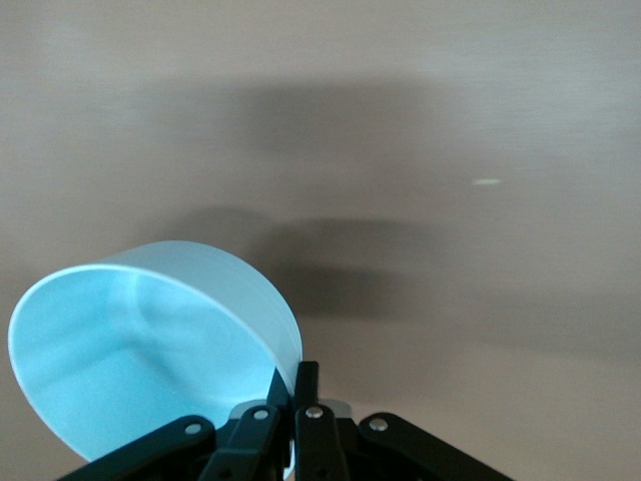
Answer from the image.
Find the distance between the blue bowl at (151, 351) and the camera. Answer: 18.7 cm
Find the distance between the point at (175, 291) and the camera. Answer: 17.9 cm
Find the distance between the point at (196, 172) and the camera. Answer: 22.6 cm
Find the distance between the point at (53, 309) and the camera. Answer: 15.0 cm
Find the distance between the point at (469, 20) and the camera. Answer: 17.1 cm
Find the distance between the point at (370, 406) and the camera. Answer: 24.3 cm
